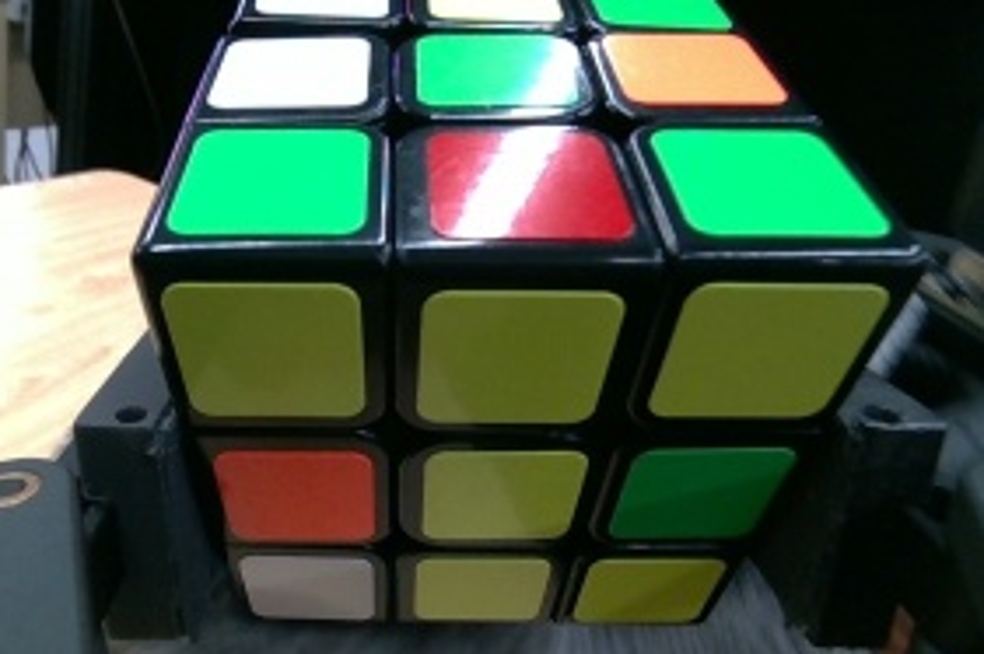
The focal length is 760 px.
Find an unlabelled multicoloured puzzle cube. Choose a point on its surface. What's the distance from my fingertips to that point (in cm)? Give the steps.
Where the fingertips would meet: pixel (455, 345), depth ≈ 11.2 cm
Unlabelled multicoloured puzzle cube: pixel (488, 302), depth ≈ 6.5 cm
Ahead = object depth − fingertip depth = 6.5 − 11.2 = -4.7 cm
Right of the fingertips ≈ -0.1 cm
Down from the fingertips ≈ -0.4 cm
Total distance = √(ahead² + right² + down²) = √((-4.7)² + (-0.1)² + (-0.4)²) = 4.7 cm
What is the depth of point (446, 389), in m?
0.072
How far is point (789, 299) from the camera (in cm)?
6.5
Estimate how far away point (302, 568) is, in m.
0.093
